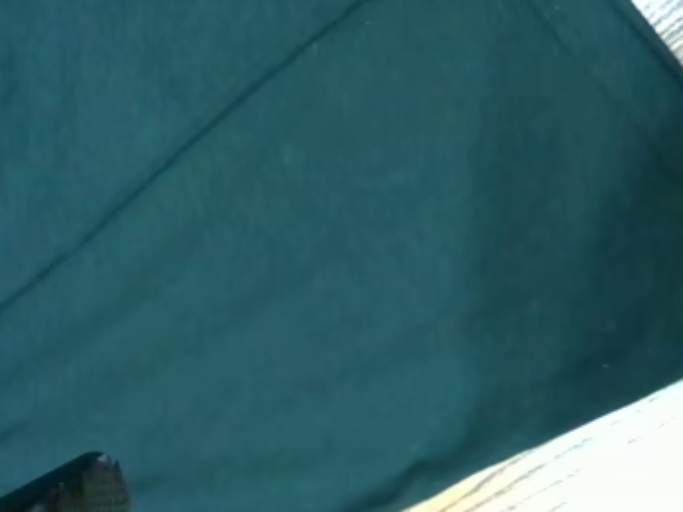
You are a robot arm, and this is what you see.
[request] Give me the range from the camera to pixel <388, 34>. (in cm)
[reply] It's roughly 21.8 cm from the lens.
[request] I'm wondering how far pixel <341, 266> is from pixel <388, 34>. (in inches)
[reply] About 3.6 in.
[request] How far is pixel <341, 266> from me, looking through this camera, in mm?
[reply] 259 mm or so.
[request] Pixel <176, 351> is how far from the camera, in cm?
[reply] Roughly 31.0 cm from the viewpoint.
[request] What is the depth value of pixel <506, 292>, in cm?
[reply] Approximately 23.5 cm.
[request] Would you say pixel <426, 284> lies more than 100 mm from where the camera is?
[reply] Yep
